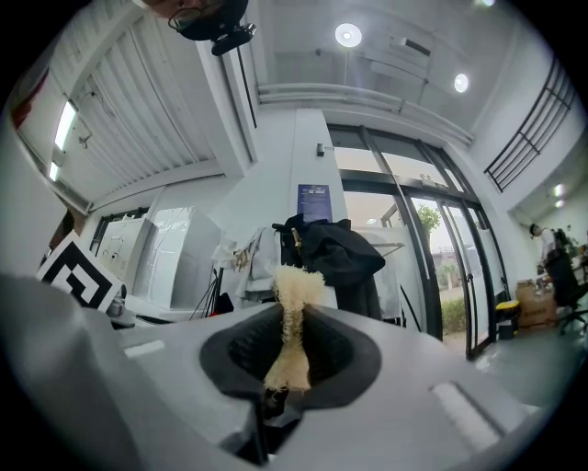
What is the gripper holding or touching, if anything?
A pale yellow, fibrous, loofah-like piece
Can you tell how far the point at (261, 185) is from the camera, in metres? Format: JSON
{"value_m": 1.38}
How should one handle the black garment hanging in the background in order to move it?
Grasp a thick fold of the fabric firmly and lift it clear of its support before moving it away.
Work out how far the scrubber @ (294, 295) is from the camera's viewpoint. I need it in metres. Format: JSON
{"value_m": 0.10}
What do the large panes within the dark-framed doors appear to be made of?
Transparent glass
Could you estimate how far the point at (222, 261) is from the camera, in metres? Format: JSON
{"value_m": 0.74}
